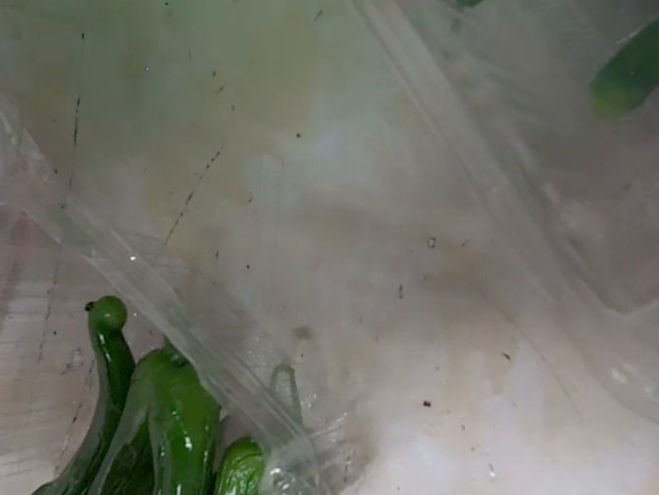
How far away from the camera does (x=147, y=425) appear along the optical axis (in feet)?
0.629

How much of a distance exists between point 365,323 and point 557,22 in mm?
85

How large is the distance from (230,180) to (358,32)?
0.057 metres

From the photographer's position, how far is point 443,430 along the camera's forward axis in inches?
6.88

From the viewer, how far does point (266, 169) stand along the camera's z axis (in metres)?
0.206

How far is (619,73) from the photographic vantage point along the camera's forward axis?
0.516 ft

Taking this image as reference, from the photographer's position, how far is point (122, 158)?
9.32 inches

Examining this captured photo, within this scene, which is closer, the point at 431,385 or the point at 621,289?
the point at 621,289

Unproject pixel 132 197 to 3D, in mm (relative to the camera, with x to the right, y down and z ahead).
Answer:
(-71, -15, 235)

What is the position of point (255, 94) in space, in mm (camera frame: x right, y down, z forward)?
(-23, -42, 209)

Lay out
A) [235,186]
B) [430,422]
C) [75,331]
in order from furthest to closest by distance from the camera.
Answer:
[75,331] > [235,186] > [430,422]

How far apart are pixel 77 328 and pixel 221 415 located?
0.082 m

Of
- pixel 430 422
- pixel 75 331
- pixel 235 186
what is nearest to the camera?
pixel 430 422

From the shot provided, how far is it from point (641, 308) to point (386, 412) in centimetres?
7.1

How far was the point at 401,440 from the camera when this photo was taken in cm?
18.1

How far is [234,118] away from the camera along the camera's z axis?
0.698 feet

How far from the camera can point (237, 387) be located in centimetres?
20.3

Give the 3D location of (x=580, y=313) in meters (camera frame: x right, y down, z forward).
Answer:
(0.061, 0.016, 0.159)

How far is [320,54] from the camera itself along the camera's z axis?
0.198 meters

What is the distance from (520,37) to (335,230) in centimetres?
6.7

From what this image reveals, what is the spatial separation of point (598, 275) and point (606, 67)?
4.5 centimetres

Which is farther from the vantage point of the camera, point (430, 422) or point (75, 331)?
point (75, 331)

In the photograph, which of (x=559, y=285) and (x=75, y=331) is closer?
(x=559, y=285)
